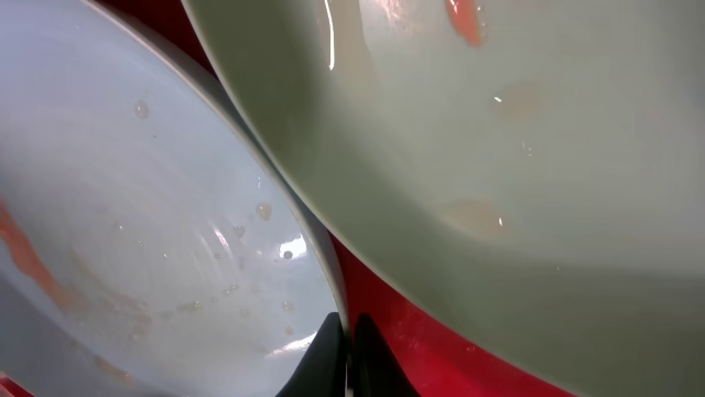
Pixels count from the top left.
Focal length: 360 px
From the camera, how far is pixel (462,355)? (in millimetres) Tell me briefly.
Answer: Maybe 109 mm.
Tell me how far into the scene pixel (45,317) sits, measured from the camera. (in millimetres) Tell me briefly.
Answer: Roughly 162 mm.
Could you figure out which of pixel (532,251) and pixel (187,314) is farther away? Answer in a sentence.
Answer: Pixel (187,314) is farther.
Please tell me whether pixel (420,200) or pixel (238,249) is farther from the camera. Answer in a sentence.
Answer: Pixel (238,249) is further away.
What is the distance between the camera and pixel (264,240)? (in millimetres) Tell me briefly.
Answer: Approximately 109 mm.
